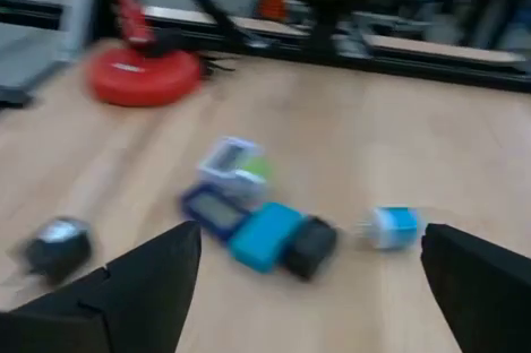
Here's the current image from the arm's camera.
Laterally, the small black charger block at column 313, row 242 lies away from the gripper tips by 1.8 cm to the right.
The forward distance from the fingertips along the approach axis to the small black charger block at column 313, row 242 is 14.0 cm.
